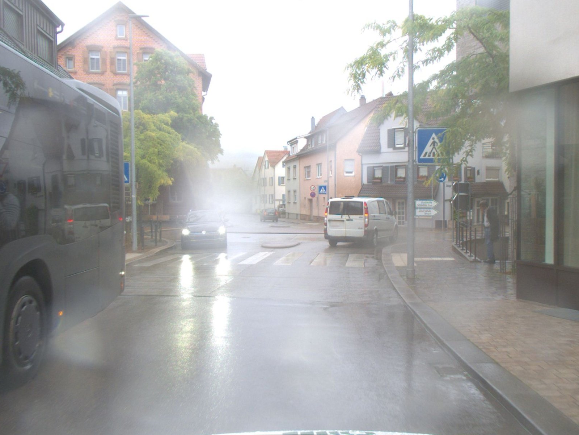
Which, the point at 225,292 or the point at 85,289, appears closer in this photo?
the point at 85,289

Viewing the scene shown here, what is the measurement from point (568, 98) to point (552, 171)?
113 cm

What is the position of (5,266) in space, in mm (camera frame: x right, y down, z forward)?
(-2285, 374, 4733)

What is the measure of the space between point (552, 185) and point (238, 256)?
35.7ft

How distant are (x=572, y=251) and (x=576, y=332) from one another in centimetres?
259

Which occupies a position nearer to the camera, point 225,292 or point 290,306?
point 290,306

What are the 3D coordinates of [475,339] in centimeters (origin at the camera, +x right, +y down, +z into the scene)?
(213, 133, 665)

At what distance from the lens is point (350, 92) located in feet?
43.1

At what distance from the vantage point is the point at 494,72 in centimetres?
1331

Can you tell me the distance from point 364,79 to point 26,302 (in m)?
11.2

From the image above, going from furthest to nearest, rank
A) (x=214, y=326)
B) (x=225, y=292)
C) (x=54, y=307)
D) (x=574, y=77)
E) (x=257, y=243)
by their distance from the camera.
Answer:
(x=257, y=243) > (x=225, y=292) > (x=574, y=77) > (x=214, y=326) > (x=54, y=307)

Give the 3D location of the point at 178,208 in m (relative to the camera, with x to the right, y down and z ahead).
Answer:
(-9.51, -0.77, 50.04)

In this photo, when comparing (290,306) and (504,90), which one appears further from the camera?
(504,90)

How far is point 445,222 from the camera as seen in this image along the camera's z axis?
137ft

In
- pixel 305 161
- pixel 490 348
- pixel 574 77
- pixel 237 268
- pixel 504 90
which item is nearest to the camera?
pixel 490 348

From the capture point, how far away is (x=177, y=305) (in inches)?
374

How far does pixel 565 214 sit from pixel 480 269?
488cm

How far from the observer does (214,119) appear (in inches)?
1760

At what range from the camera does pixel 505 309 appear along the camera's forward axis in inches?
345

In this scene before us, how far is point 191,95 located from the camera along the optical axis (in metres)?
44.4

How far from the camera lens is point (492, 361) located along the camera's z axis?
5724mm

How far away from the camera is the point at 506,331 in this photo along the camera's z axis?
7060 millimetres

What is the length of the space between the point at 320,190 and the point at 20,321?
1912 inches
